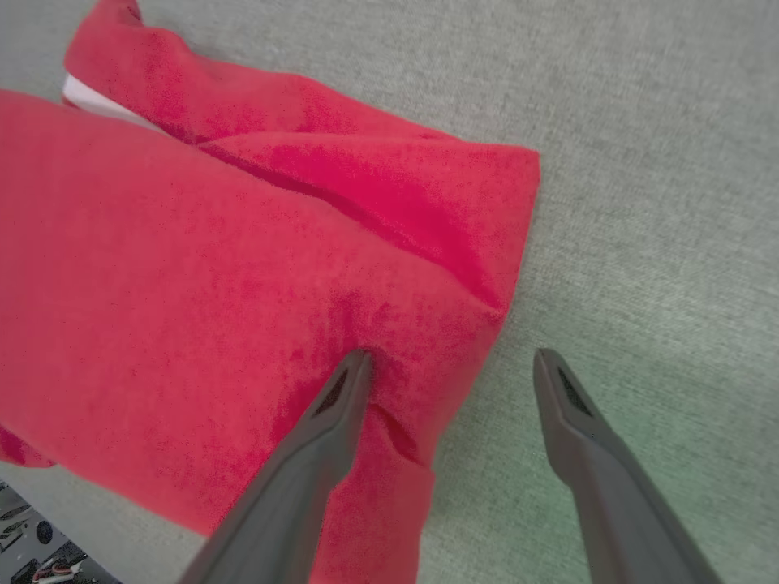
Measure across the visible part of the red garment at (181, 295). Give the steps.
True span ≈ 14.1 cm
Opposite edges: (108, 489), (266, 71)
Apparent span = √((266 − 108)² + (489 − 71)²) = 447 px
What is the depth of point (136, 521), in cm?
16.9
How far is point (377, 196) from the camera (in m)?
0.124
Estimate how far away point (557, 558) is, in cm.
12.6
